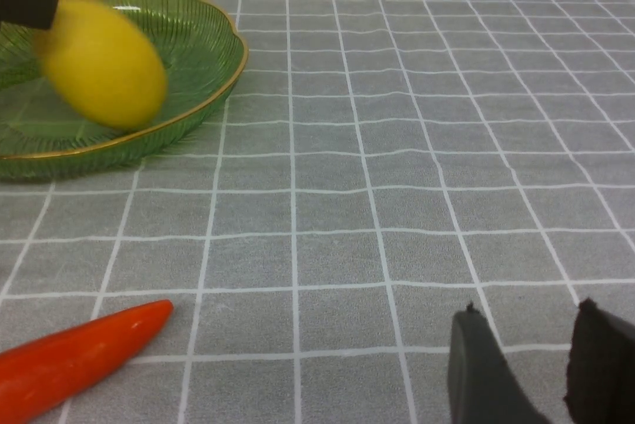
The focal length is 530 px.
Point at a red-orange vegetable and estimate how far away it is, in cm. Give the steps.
Location: (3, 390)
Endpoints: (43, 337), (66, 398)
Size in pixels = sqrt((66 - 43)^2 + (398 - 337)^2) = 65 px
Physical size: about 2.6 cm
Depth = focal length * physical size / size in pixels = 530 * 2.6 / 65 = 21.2 cm
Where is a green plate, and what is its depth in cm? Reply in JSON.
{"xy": [11, 133], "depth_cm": 36.0}
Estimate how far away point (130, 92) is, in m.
0.328
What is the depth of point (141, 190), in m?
0.323
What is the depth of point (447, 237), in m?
0.301
